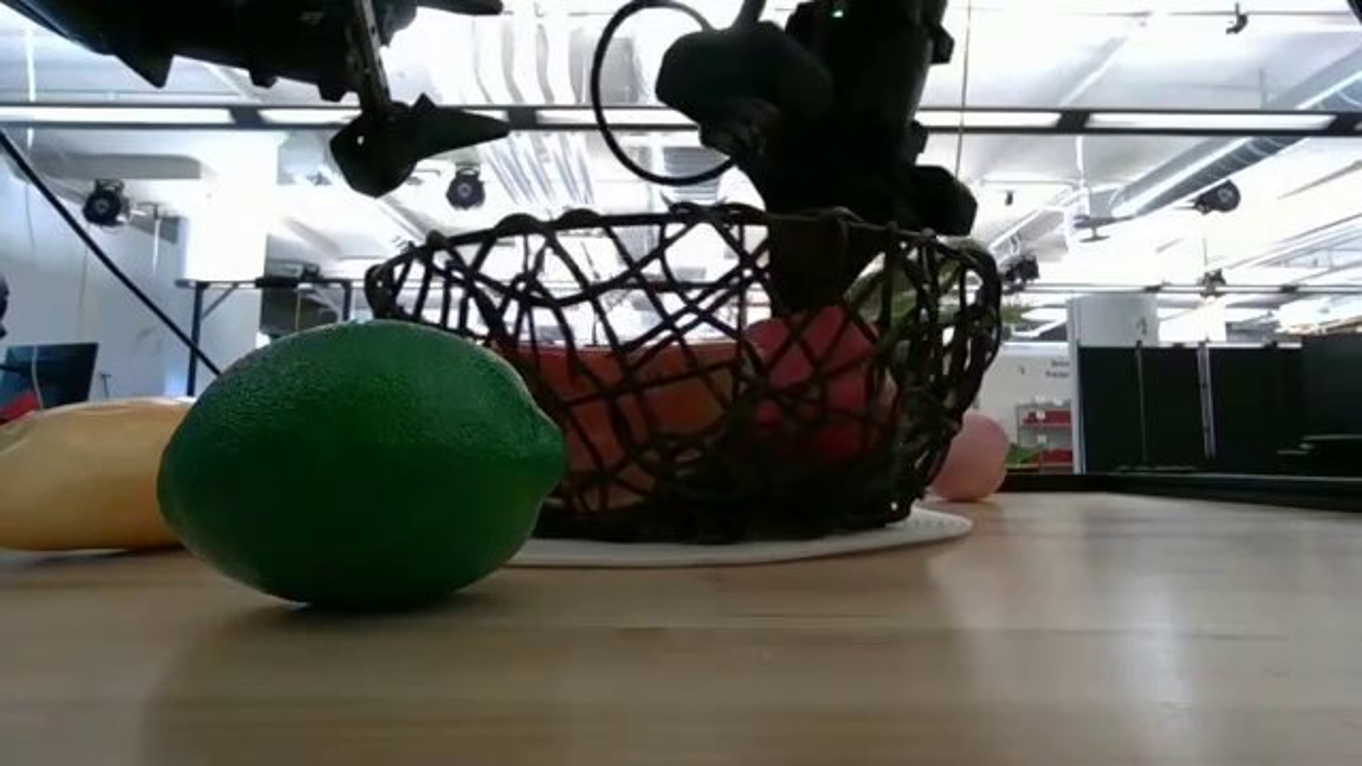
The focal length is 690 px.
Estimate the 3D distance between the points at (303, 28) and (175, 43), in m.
0.087
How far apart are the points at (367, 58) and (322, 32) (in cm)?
3.1
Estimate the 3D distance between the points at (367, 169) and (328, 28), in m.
0.082
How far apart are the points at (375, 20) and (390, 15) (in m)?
0.013
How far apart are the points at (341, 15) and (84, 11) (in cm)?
14.2
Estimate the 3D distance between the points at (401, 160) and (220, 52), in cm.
10.9
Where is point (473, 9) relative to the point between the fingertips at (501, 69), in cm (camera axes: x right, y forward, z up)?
-0.6, -3.6, 1.6
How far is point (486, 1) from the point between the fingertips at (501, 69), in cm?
4.2
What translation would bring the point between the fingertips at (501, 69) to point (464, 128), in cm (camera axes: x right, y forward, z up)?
-2.9, 2.3, -2.7
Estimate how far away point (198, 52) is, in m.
0.405
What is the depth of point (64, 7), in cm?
39.0
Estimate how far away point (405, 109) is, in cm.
45.0
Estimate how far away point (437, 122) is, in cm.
44.2
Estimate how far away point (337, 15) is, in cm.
40.6
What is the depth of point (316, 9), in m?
0.382
